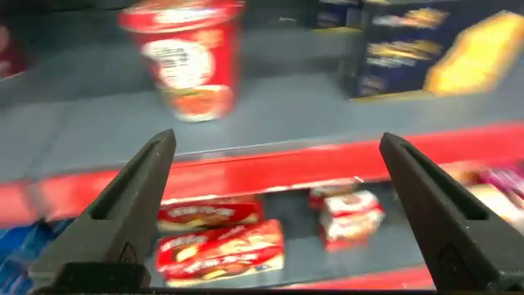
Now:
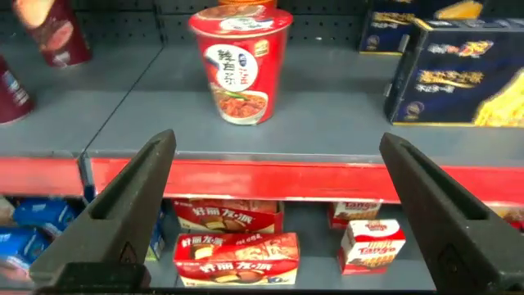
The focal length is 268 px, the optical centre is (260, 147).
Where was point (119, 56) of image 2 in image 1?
[59, 62]
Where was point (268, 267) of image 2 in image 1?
[254, 256]
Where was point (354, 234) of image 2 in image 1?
[332, 211]
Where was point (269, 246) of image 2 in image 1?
[252, 236]
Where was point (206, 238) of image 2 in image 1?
[187, 237]
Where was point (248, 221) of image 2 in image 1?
[228, 214]
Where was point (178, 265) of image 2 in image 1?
[162, 269]
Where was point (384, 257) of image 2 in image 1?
[364, 230]
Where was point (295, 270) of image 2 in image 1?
[280, 254]
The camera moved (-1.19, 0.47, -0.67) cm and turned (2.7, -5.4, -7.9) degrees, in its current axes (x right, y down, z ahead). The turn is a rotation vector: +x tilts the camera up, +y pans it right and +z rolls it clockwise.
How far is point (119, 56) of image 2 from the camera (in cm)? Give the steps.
Match in image 1: (59, 62)
Lens distortion: small
Corrected for the turn = (59, 62) rotated by (-2.7, 5.4, 7.9) degrees = (110, 57)
Disparity in x = 110 − 119 = -9 px, too small to triangulate
Depth ≈ 46.0 cm
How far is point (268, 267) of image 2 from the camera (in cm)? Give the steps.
Match in image 1: (254, 256)
Lens distortion: small
Corrected for the turn = (254, 256) rotated by (-2.7, 5.4, 7.9) degrees = (263, 271)
Disparity in x = 263 − 268 = -5 px, too small to triangulate
Depth ≈ 54.5 cm
